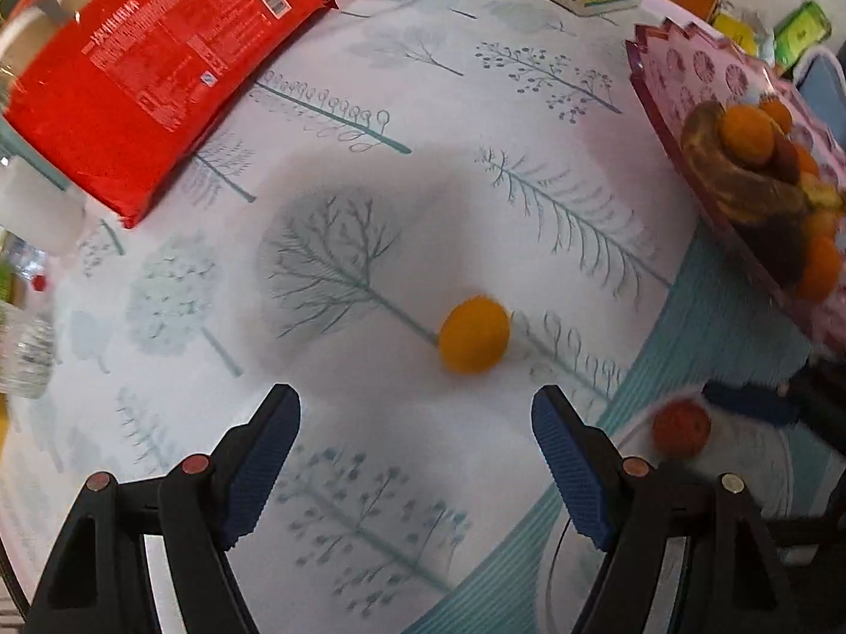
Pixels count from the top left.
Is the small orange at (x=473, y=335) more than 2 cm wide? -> Yes.
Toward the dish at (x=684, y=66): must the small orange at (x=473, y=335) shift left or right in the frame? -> right
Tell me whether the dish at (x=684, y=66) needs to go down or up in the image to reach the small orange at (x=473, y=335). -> down
